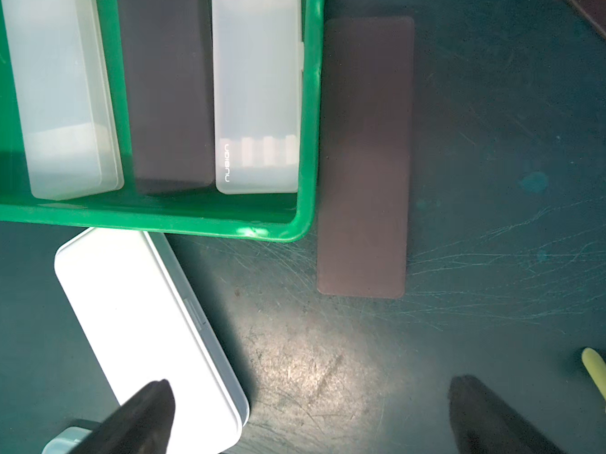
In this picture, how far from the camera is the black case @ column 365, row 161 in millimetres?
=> About 225 mm from the camera.
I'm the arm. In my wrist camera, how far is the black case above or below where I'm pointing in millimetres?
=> About 30 mm up.
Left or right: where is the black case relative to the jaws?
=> Right, that's it.
